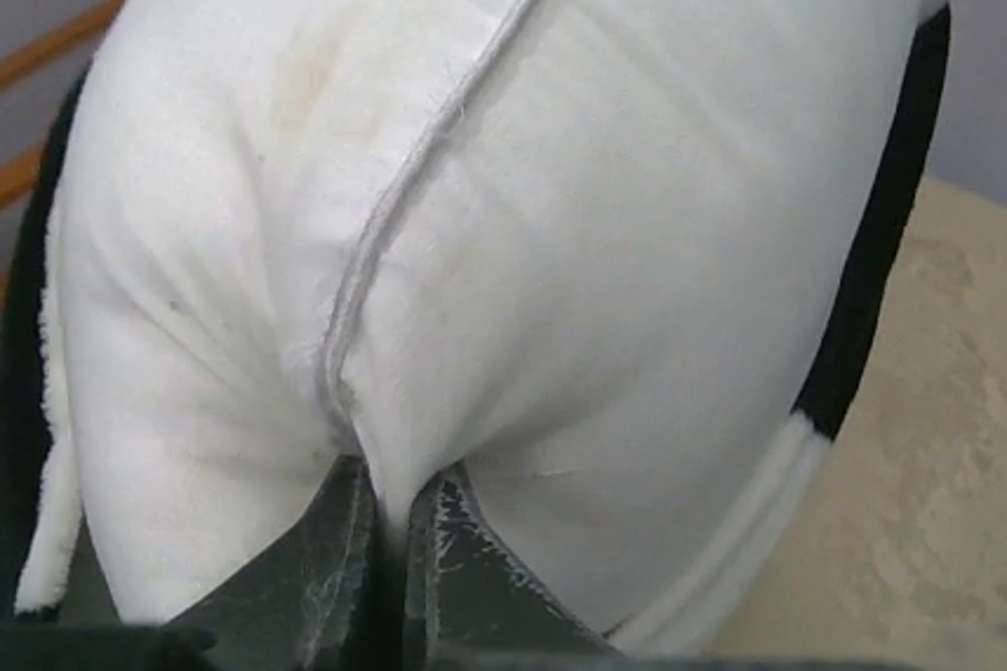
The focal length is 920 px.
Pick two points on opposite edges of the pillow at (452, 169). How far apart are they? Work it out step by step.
Real size ≈ 15.2 cm
Edges: (70, 137), (865, 204)
Apparent size = √((865 − 70)² + (204 − 137)²) = 798 px
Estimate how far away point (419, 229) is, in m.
0.120
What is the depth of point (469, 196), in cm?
12.4
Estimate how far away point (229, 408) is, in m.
0.133
